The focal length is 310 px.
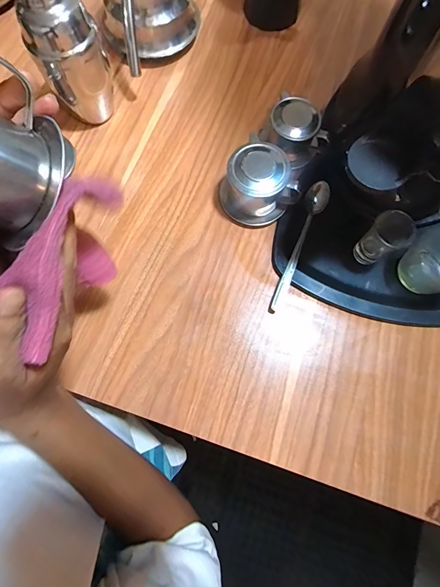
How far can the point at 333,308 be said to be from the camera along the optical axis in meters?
0.39

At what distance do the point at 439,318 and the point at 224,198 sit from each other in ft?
1.00

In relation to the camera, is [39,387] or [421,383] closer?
[39,387]

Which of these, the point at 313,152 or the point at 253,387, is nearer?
the point at 253,387

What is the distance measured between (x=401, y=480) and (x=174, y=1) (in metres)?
0.64

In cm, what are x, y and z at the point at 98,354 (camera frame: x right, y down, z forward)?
(-14.3, 7.1, 37.0)

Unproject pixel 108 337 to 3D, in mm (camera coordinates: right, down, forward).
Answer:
(-133, 53, 376)

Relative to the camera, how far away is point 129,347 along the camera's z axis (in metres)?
0.37

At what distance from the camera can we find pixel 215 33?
0.50 meters

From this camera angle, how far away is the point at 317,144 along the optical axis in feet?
1.41

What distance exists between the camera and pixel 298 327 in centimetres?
38.0

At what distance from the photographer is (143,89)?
470 millimetres

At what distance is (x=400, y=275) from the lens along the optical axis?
392mm

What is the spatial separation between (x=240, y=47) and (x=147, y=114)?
7.42 inches

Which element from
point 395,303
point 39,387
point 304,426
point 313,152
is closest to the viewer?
point 39,387

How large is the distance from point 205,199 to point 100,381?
264mm

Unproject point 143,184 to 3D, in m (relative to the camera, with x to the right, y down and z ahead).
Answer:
(-0.104, -0.149, 0.431)

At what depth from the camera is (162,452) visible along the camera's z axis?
46.5 centimetres

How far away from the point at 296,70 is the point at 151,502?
0.59 metres

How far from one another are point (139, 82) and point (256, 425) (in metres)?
0.51

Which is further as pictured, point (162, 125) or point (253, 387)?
point (162, 125)

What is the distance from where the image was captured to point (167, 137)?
45.0 cm

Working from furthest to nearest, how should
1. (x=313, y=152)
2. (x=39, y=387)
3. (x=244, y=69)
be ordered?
(x=244, y=69), (x=313, y=152), (x=39, y=387)
